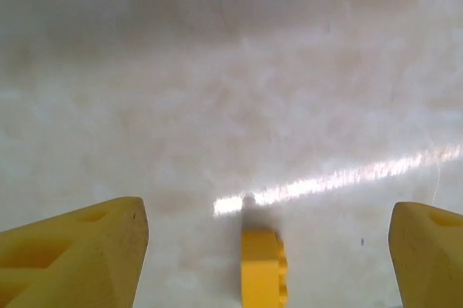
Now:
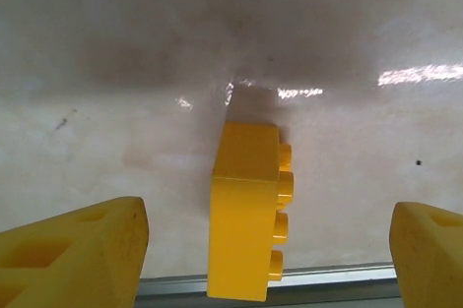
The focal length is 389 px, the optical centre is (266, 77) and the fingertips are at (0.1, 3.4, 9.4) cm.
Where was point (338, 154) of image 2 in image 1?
[312, 243]
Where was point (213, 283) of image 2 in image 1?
out of view
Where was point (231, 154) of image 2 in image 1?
[249, 248]
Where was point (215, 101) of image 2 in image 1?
[233, 216]
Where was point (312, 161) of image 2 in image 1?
[297, 250]
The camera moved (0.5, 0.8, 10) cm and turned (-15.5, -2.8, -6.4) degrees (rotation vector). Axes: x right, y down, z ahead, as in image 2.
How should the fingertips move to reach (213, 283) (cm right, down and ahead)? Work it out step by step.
Match in image 1: out of view, so can't triangulate
Depth by eye: about 12.2 cm
Right of the camera = (x - centre x) * depth / focal length = (213 - 266) * 12.2 / 389 = -1.7 cm
Down from the camera = (y - centre y) * depth / focal length = (283 - 77) * 12.2 / 389 = 6.5 cm
Offset = (right, down, depth) - fingertips = (-1.7, 6.5, 12.2) - (0.1, 3.4, 9.4) = (-1.8, 3.1, 2.8) cm
Would closing now pinch that exact spot? no
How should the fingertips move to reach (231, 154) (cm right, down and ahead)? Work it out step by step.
Match in image 1: (249, 248)
Lens distortion: small
With the camera's turn undone = (249, 248) rotated by (15.5, 2.8, 6.4) degrees = (257, 132)
Disparity in x = 257 - 231 = 26 px
Pixels from centre = 257 - 266 = -9 px
Depth = (focal length * move right - pixels from centre * move ahead) / disparity = (389 * 0.5 - (-9) * 10) / 26 = (194.5 - (-90)) / 26 = 284.5 / 26 = 10.9 cm
Right of the camera = (x - centre x) * depth / focal length = (231 - 266) * 10.9 / 389 = -1.0 cm
Down from the camera = (y - centre y) * depth / focal length = (154 - 77) * 10.9 / 389 = 2.2 cm
Offset = (right, down, depth) - fingertips = (-1.0, 2.2, 10.9) - (0.1, 3.4, 9.4) = (-1.1, -1.2, 1.5) cm
Would closing now pinch that exact spot? no
